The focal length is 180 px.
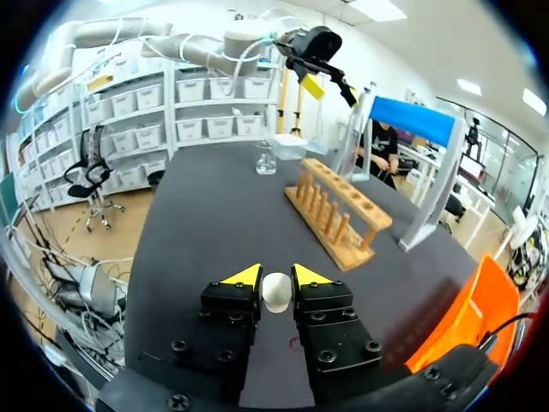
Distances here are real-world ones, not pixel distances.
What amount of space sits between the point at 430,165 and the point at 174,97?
2599 millimetres

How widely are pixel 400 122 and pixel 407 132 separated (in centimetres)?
196.7

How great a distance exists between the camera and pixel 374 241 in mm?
304

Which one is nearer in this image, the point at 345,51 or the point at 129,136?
the point at 129,136

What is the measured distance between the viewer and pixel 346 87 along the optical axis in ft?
0.93

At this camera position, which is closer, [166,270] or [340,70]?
[166,270]

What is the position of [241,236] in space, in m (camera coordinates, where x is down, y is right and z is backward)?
(0.061, -0.062, -0.300)

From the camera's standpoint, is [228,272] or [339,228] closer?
[228,272]

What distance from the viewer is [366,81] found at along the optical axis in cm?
247.0

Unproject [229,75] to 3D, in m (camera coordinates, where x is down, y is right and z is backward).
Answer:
(-0.343, -0.133, -0.396)

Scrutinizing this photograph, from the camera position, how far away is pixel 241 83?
1.60 meters

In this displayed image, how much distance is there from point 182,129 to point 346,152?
5.611 ft

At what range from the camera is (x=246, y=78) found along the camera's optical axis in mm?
1511

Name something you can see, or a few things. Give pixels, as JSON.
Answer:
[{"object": "white stopper", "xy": [276, 293]}]

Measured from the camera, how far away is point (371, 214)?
23.3 centimetres

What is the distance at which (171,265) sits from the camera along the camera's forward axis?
0.23 meters

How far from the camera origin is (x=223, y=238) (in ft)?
0.95

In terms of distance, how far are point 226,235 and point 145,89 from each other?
188.3cm
